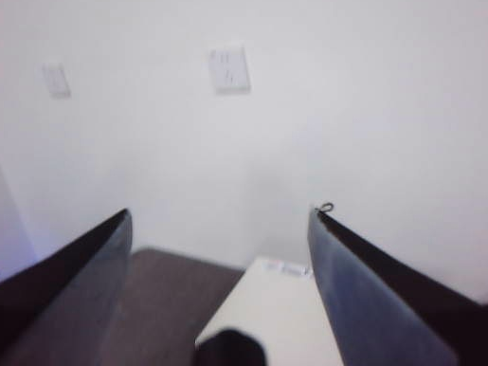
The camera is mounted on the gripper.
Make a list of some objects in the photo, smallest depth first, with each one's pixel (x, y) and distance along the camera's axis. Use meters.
white wall outlet: [228, 71], 0.856 m
white light switch: [57, 85], 1.150 m

